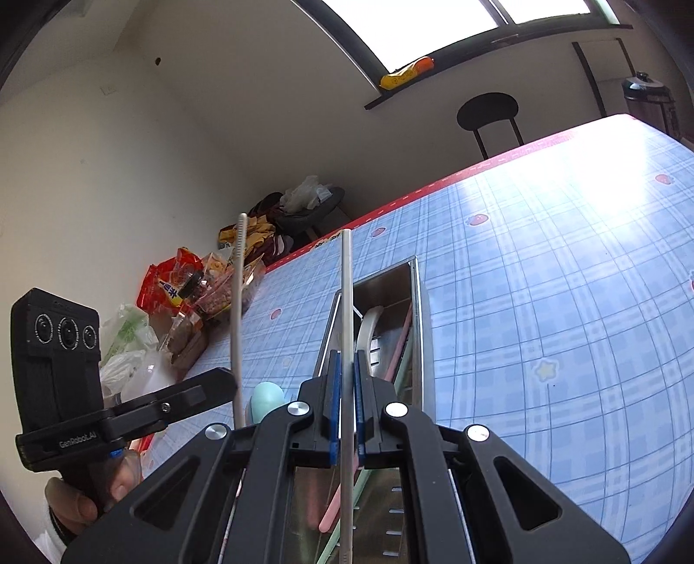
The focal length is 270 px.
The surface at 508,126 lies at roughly 30.4 inches from the camera.
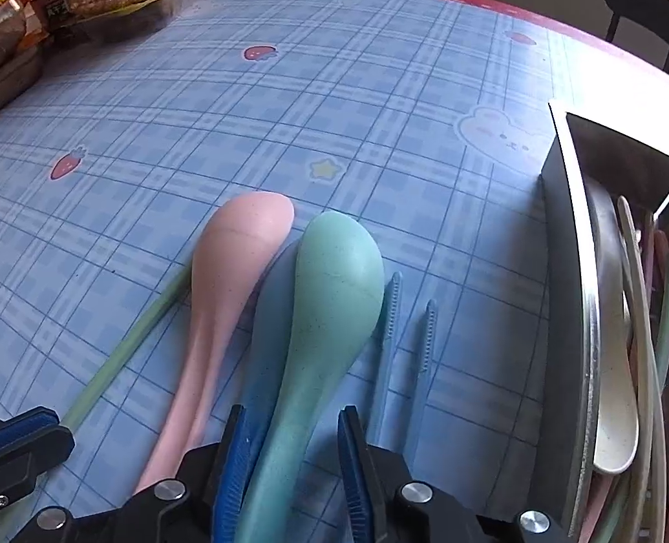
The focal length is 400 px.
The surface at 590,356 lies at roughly 3.7 inches from the camera.
